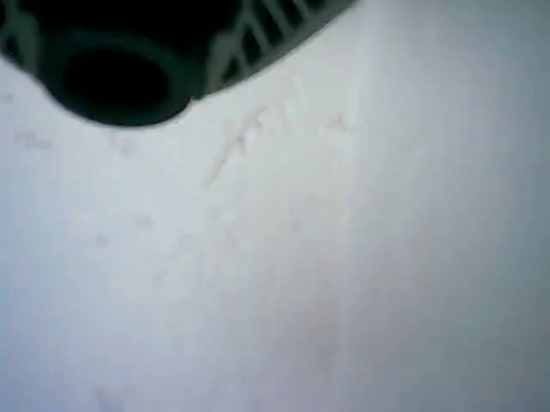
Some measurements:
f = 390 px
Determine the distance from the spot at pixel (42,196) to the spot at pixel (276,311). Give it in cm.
approx. 16.4 cm
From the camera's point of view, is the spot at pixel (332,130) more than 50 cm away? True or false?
false
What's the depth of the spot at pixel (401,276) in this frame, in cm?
approx. 26.7 cm
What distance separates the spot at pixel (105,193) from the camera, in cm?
approx. 24.5 cm
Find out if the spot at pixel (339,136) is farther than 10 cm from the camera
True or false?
true
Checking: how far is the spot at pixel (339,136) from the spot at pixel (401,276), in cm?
approx. 10.5 cm
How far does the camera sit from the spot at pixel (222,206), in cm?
approx. 25.3 cm
